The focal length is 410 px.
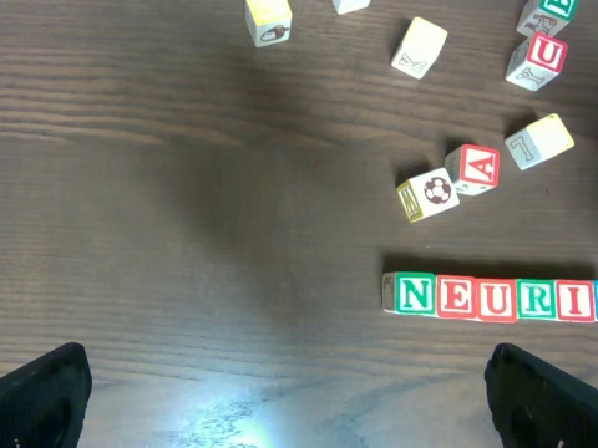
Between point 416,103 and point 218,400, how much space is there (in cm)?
28.5

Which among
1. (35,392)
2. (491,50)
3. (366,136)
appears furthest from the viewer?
(491,50)

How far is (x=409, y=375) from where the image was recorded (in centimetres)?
30.8

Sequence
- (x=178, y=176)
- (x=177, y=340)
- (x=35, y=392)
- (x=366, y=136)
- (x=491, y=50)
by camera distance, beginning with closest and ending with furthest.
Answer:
(x=35, y=392)
(x=177, y=340)
(x=178, y=176)
(x=366, y=136)
(x=491, y=50)

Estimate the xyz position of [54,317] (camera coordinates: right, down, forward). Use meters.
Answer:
(-0.179, 0.069, 0.287)

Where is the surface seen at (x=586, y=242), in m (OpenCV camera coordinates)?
(0.238, 0.015, 0.342)

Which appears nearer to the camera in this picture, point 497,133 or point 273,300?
point 273,300

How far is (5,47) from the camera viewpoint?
317 millimetres

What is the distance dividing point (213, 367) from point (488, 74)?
13.24 inches

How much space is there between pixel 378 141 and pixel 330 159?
4.3 centimetres

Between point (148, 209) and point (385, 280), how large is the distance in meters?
0.189

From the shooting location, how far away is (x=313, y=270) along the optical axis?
313mm

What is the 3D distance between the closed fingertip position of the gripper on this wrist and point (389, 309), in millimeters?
220

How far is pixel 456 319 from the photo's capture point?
293 millimetres

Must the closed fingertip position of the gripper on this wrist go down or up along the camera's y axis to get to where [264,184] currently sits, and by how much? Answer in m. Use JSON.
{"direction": "up", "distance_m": 0.065}

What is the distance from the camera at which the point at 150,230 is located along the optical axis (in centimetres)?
30.5

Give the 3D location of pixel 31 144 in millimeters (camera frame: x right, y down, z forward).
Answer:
(-209, -62, 306)

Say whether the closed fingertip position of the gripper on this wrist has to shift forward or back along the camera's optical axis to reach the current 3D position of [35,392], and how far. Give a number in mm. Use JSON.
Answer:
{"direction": "back", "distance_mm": 18}

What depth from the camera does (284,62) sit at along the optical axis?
340 mm

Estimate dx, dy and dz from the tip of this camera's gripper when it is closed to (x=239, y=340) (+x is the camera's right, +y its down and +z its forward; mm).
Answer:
(-40, 52, 204)

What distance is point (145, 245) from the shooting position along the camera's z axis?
303 mm

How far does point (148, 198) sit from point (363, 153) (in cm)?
17.5

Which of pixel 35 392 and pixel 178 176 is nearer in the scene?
pixel 35 392

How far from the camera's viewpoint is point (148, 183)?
311 millimetres

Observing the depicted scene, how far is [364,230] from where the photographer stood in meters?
0.323

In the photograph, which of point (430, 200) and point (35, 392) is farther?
point (430, 200)

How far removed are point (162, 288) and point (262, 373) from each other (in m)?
0.098
